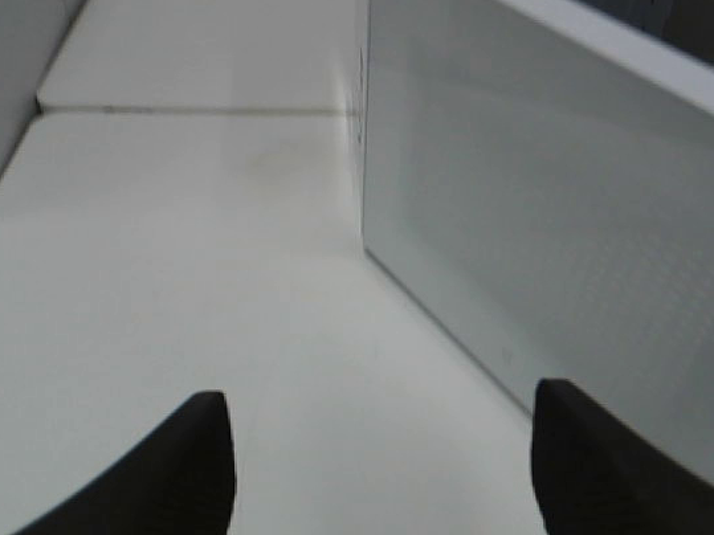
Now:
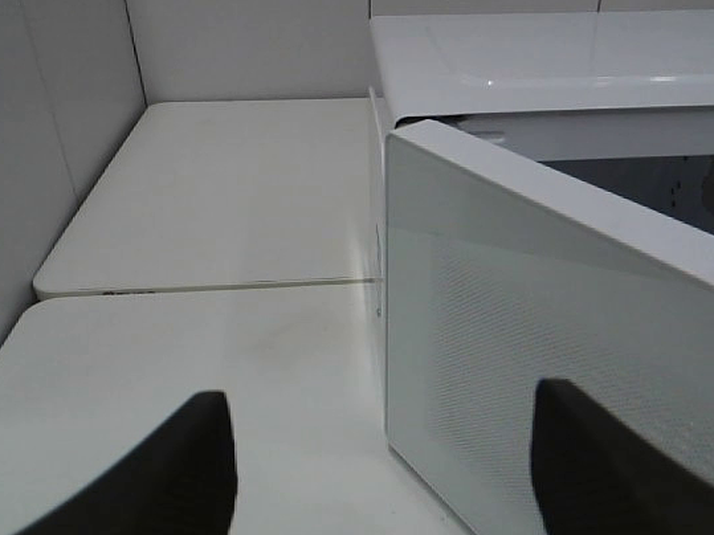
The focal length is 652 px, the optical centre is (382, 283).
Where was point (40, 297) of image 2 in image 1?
[44, 109]
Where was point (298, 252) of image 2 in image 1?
[286, 85]
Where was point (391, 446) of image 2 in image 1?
[366, 248]
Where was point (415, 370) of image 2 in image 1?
[389, 174]
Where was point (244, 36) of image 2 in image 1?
out of view
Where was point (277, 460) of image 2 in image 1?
[268, 254]
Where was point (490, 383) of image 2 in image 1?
[449, 178]
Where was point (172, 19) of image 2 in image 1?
out of view
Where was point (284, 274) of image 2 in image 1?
[272, 105]
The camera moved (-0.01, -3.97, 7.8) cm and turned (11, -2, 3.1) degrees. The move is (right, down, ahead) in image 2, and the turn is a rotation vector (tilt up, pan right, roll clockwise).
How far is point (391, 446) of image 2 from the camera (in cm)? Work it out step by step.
Match in image 1: (366, 248)
Lens distortion: small
Corrected for the turn = (366, 248) rotated by (-11, 2, -3.1) degrees = (390, 374)
Disparity in y = 374 - 446 = -72 px
Pixels from centre = 374 - 283 = 91 px
Depth = (focal length * move down - pixels from centre * move ahead) / disparity = (652 * (-3.97) - 91 * 7.8) / (-72) = (-2588.44 - 709.8) / (-72) = -3298.24 / (-72) = 45.8 cm
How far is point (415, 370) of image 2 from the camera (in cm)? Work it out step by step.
Match in image 1: (389, 174)
Lens distortion: small
Corrected for the turn = (389, 174) rotated by (-11, 2, -3.1) degrees = (409, 299)
Disparity in y = 299 - 370 = -71 px
Pixels from centre = 299 - 283 = 16 px
Depth = (focal length * move down - pixels from centre * move ahead) / disparity = (652 * (-3.97) - 16 * 7.8) / (-71) = (-2588.44 - 124.8) / (-71) = -2713.24 / (-71) = 38.2 cm
